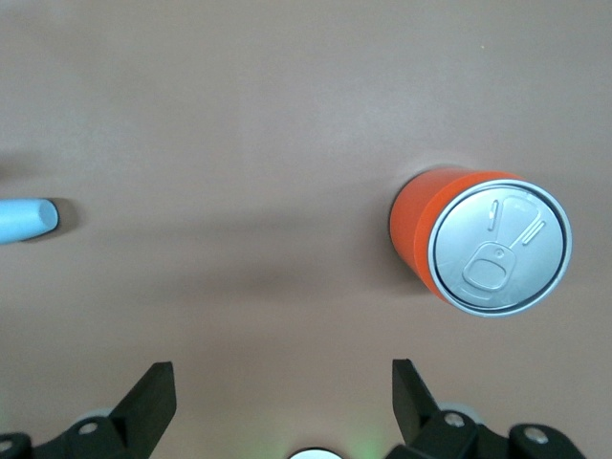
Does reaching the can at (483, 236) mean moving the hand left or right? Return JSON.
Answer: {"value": "right"}
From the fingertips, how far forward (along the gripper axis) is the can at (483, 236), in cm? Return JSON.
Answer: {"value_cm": 26.5}
